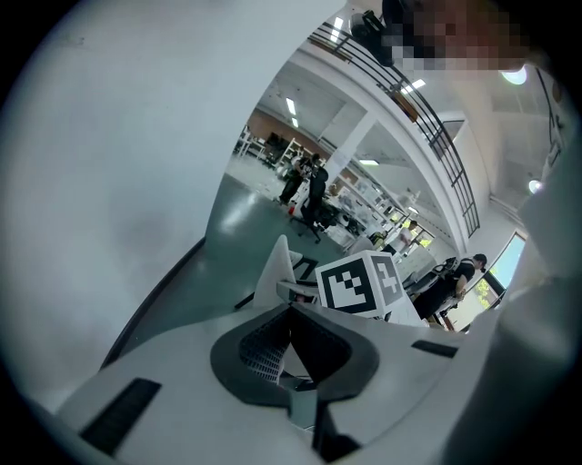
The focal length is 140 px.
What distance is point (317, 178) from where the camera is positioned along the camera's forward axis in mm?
1788

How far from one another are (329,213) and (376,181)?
4.198 feet

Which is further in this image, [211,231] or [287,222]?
[287,222]

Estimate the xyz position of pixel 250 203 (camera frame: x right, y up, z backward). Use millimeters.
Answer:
(-639, 472, -2160)

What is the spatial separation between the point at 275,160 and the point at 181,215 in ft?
18.454

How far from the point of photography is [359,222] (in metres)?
2.914

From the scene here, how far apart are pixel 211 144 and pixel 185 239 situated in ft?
1.859

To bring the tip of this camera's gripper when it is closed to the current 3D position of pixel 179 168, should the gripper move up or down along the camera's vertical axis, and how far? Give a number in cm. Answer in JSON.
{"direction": "up", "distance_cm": 28.8}

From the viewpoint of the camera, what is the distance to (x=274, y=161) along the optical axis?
536.5cm

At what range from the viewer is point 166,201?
0.416 meters

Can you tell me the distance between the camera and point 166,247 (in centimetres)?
55.5

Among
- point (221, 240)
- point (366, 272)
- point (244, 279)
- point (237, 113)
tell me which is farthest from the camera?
point (221, 240)

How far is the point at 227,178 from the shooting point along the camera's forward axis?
2.426 meters

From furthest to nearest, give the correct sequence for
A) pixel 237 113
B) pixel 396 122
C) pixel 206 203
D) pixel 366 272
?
pixel 396 122, pixel 206 203, pixel 237 113, pixel 366 272

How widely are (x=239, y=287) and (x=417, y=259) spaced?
562.8 centimetres

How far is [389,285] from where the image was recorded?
125 millimetres

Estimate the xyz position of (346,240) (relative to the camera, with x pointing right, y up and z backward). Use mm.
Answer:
(1326, -173, -3124)

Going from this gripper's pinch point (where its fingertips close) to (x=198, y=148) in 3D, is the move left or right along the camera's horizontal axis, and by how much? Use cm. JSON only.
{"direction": "left", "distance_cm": 36.2}

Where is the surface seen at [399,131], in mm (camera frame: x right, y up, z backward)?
(1963, 1829, -1736)

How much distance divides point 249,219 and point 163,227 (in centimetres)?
135.6

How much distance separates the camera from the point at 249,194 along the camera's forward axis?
7.914ft

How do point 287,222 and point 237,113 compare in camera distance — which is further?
point 287,222

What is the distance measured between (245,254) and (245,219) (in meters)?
0.617

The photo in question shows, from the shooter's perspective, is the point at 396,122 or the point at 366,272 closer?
the point at 366,272

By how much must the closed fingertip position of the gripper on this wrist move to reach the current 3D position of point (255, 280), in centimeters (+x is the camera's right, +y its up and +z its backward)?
(-31.2, -36.0, -103.7)

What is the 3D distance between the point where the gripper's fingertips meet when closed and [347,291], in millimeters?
57

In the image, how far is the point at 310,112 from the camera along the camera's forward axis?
354.4 centimetres
